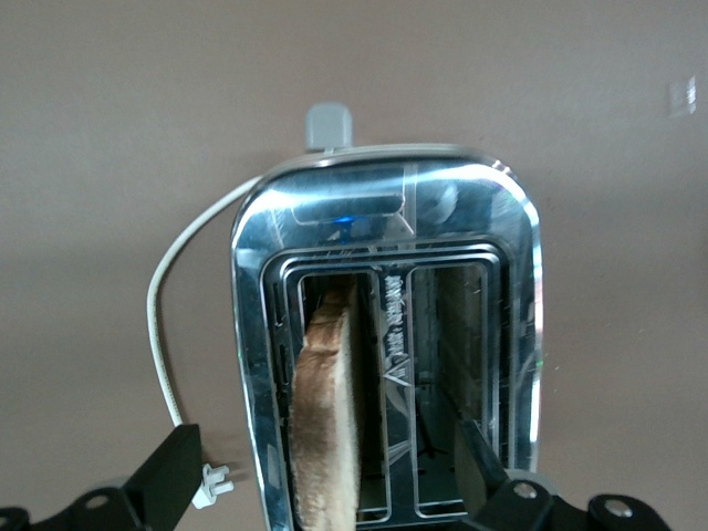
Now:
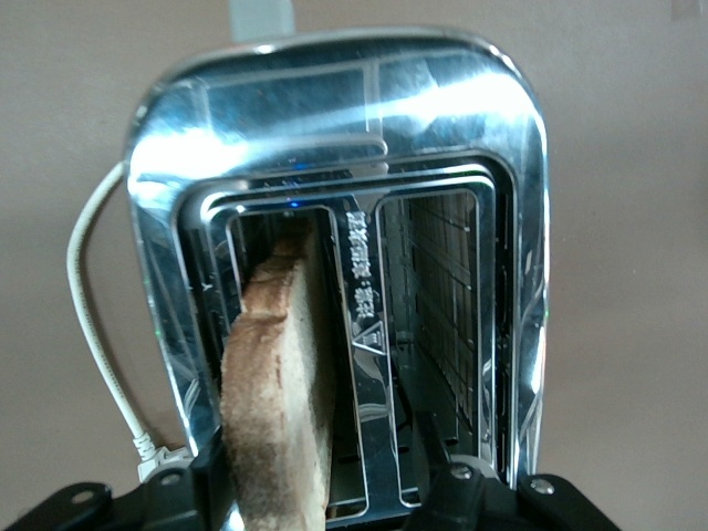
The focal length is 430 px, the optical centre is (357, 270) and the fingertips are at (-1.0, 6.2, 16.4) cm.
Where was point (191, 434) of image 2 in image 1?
[254, 438]
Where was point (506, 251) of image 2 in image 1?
[506, 311]
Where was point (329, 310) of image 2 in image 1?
[362, 351]
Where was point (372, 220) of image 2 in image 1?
[404, 283]
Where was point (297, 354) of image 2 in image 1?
[343, 380]
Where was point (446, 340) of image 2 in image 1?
[462, 381]
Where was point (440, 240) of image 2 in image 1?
[459, 297]
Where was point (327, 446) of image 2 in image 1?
[358, 462]
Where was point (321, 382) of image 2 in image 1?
[356, 408]
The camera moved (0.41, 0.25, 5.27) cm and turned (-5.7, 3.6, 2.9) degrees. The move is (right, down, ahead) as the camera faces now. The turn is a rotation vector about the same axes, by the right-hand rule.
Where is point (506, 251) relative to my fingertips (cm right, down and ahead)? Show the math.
Same point in image 1: (506, 311)
Lens distortion: small
With the camera's turn undone = (506, 311) rotated by (5.7, -3.6, -2.9) degrees = (477, 261)
Parallax in x = 477 - 506 = -29 px
Pixels from centre = 477 - 357 = 120 px
Depth = (focal length * move right - pixels from centre * move ahead) / parallax = (430 * 0.41 - 120 * 5.27) / (-29) = (176.3 - 632.4) / (-29) = -456.1 / (-29) = 15.7 cm
Right of the camera = (x - centre x) * depth / focal length = (506 - 357) * 15.7 / 430 = 5.4 cm
Down from the camera = (y - centre y) * depth / focal length = (251 - 270) * 15.7 / 430 = -0.7 cm
From the fingertips = (right, down, depth) - fingertips = (5.4, -0.7, 15.7) - (-1.0, 6.2, 16.4) = (6.4, -6.9, -0.7) cm
Would the fingertips close on that exact spot? no
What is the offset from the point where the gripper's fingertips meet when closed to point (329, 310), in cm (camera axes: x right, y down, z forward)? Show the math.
Same point in image 1: (362, 351)
Lens distortion: small
With the camera's turn undone = (362, 351) rotated by (5.7, -3.6, -2.9) degrees = (338, 308)
Parallax in x = 338 - 329 = 9 px, too small to triangulate
Depth ~ 21.5 cm
Right of the camera = (x - centre x) * depth / focal length = (329 - 357) * 21.5 / 430 = -1.4 cm
Down from the camera = (y - centre y) * depth / focal length = (310 - 270) * 21.5 / 430 = 2.0 cm
From the fingertips = (right, down, depth) - fingertips = (-1.4, 2.0, 21.5) - (-1.0, 6.2, 16.4) = (-0.4, -4.2, 5.1) cm
Would the fingertips close on that exact spot? no
